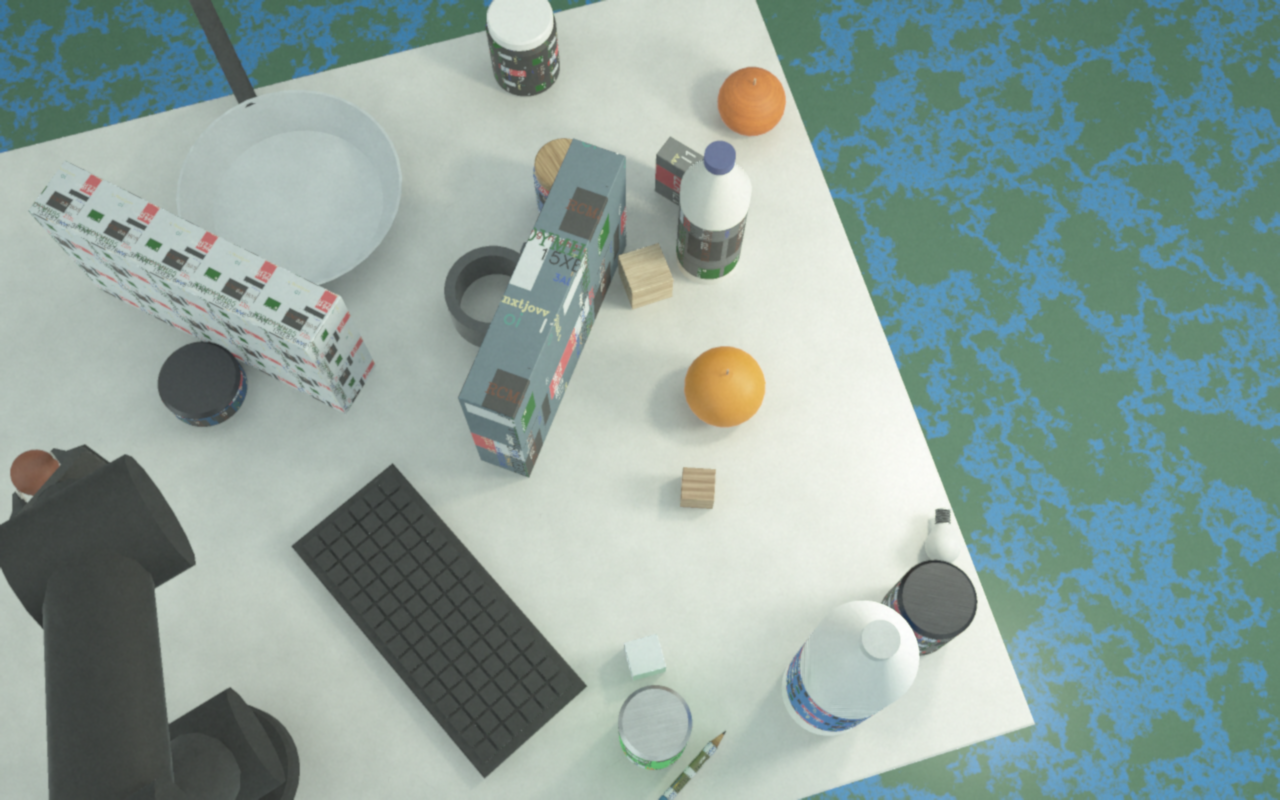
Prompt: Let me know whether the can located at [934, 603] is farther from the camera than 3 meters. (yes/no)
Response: no

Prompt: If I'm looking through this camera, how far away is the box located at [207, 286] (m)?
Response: 1.27 meters

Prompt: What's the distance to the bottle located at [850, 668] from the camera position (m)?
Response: 1.08 meters

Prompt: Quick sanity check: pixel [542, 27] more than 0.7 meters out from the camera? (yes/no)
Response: yes

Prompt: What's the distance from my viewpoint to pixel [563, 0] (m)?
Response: 2.36 meters

